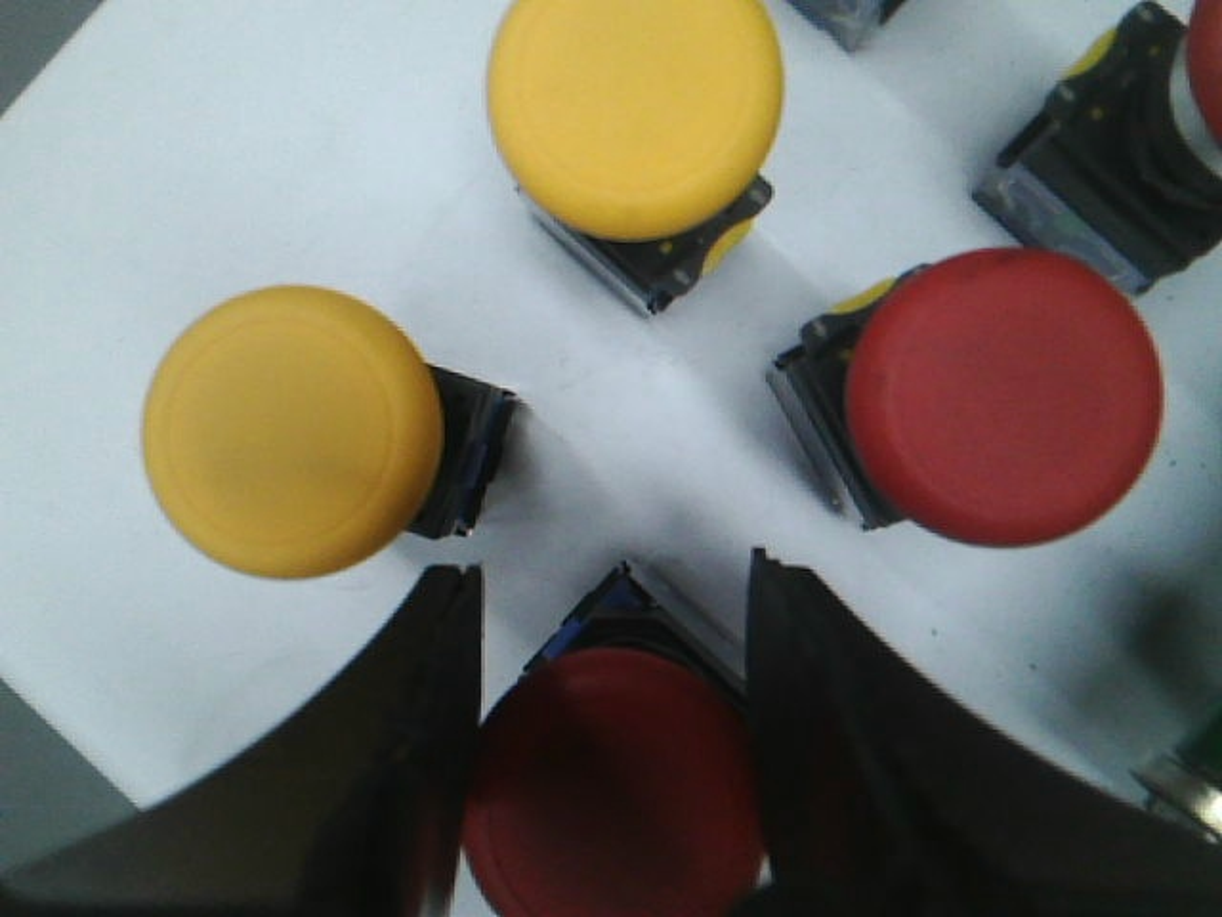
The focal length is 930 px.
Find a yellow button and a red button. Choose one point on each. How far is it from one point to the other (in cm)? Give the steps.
Yellow button: pixel (294, 405), depth ≈ 12.1 cm
Red button: pixel (1003, 396), depth ≈ 11.6 cm
Gap across the image ≈ 8.9 cm
Depth gap = 12.1 - 11.6 = 0.5 cm
Straight-line distance = √(gap across the image² + depth gap²) = √(8.9² + 0.5²) = 8.9 cm
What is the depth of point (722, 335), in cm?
19.2
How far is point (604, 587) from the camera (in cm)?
17.9
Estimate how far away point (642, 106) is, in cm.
11.8
